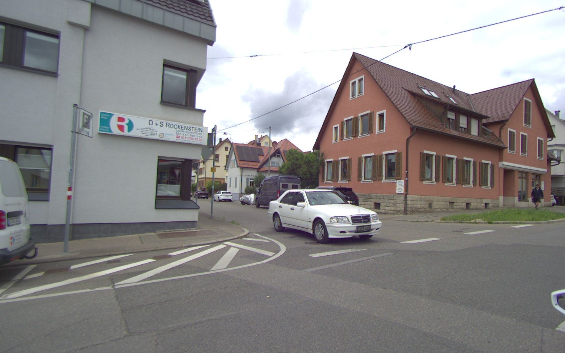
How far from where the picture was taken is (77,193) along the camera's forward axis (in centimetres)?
808

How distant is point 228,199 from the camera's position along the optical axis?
1555 inches

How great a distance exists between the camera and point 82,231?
8113 mm

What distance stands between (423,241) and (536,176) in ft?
78.6

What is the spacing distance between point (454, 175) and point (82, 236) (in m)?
19.1

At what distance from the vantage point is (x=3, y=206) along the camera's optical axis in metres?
4.42

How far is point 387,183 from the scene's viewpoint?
55.6 feet

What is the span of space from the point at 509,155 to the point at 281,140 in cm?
3183

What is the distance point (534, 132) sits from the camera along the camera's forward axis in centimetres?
2359

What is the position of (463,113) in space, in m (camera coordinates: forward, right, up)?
(18.75, 11.57, 4.06)

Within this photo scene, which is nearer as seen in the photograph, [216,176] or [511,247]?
[511,247]

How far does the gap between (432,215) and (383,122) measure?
19.6 ft

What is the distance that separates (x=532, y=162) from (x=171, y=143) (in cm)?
2746

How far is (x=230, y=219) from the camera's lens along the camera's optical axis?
14401mm

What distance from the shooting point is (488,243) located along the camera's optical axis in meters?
7.27

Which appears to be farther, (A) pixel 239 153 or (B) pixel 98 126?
(A) pixel 239 153

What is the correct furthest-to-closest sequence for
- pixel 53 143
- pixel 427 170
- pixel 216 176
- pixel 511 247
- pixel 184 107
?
pixel 216 176, pixel 427 170, pixel 184 107, pixel 53 143, pixel 511 247

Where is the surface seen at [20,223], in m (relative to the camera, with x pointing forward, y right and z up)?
(5.06, -4.62, -0.75)

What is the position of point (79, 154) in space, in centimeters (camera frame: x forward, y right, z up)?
(807, -572, 64)

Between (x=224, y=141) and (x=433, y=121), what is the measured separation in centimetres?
6056

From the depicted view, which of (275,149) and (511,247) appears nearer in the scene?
(511,247)

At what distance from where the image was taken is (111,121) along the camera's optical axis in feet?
27.5

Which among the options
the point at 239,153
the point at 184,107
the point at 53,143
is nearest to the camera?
the point at 53,143
